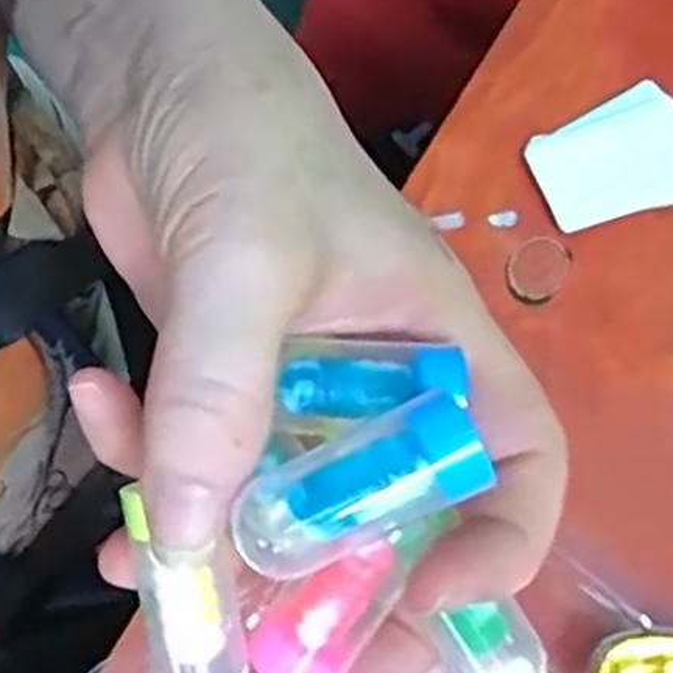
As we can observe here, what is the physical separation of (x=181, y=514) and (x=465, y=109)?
195 millimetres

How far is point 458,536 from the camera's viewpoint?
0.186 metres

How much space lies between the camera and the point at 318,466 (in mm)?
171

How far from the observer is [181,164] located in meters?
0.185

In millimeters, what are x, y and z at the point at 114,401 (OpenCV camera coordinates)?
(-47, 14, 202)

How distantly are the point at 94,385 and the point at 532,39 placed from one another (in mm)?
204

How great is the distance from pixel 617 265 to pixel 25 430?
0.656 feet

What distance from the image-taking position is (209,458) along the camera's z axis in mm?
170

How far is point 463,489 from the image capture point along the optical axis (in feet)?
0.561

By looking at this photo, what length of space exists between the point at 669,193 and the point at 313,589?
18.4cm

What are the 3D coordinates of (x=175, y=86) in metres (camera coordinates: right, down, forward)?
(-0.033, -0.052, 0.194)

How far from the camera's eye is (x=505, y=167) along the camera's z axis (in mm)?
312

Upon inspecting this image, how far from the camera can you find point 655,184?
1.011 feet

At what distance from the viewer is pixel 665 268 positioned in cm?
30.7

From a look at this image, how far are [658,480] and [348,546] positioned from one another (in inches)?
5.81

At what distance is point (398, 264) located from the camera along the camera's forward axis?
196 millimetres

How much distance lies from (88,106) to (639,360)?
17.8 cm

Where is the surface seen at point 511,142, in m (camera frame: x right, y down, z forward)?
(0.055, -0.063, 0.314)
